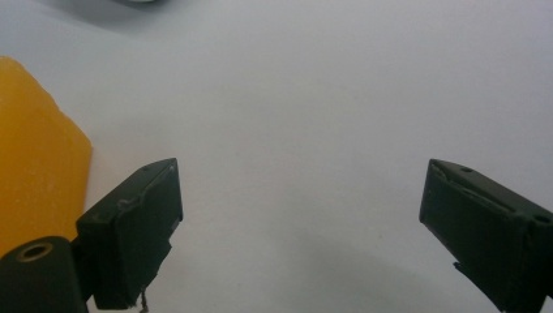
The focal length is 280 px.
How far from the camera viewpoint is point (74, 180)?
0.474 feet

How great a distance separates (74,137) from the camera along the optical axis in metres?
0.15

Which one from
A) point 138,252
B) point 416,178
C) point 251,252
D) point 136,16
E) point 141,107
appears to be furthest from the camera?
point 136,16

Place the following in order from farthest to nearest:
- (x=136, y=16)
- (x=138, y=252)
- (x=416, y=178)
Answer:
1. (x=136, y=16)
2. (x=416, y=178)
3. (x=138, y=252)

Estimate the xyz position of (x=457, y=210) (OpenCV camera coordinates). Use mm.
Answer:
(49, 14, 75)

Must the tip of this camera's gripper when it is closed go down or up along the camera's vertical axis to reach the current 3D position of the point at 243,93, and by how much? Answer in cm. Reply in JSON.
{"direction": "up", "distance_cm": 5.2}

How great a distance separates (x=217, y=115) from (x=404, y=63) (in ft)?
0.48

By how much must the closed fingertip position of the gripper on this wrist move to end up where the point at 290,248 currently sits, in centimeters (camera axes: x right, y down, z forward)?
(-0.2, 3.7, 2.8)

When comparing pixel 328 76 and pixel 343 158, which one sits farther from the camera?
pixel 328 76

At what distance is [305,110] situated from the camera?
18.7 centimetres

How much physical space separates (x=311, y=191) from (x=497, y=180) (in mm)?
107

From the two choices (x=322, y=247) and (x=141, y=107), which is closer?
(x=322, y=247)

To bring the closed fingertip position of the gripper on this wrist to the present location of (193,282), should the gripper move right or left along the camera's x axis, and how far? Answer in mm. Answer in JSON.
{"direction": "left", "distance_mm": 47}

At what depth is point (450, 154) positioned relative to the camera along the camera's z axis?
169 mm

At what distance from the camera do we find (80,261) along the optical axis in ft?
0.20

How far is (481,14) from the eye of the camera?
246 millimetres

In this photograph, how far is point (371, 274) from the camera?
0.440ft

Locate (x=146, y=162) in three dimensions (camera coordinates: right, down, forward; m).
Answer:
(-0.075, 0.003, 0.165)

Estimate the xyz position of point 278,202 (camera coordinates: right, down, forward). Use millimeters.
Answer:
(2, 25, 153)

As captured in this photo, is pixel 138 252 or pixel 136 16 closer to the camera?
pixel 138 252

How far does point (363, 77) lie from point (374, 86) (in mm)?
11

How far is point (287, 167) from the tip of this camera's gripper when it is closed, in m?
0.05

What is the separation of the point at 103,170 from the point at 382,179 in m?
0.16

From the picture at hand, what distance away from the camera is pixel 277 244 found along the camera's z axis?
141 mm

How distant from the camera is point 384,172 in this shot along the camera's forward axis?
0.16 meters

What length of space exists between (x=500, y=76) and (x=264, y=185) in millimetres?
193

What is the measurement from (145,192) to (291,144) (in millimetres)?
109
